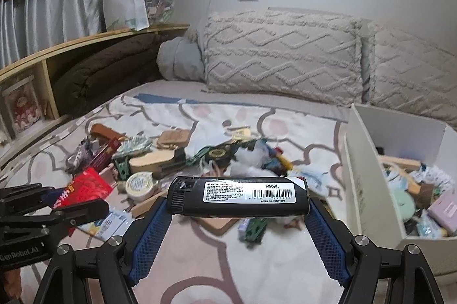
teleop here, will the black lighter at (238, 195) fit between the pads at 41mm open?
yes
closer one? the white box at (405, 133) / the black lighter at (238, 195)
the black lighter
